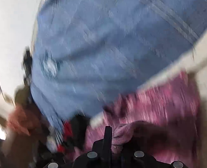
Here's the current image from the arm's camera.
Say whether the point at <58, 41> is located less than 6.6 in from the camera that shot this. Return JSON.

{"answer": false}

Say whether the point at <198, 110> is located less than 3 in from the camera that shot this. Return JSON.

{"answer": false}

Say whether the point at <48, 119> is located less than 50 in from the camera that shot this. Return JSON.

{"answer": true}

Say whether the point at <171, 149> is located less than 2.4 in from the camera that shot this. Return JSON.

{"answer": false}

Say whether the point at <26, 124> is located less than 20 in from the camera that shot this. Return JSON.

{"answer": false}

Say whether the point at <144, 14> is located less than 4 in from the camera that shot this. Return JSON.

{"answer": false}

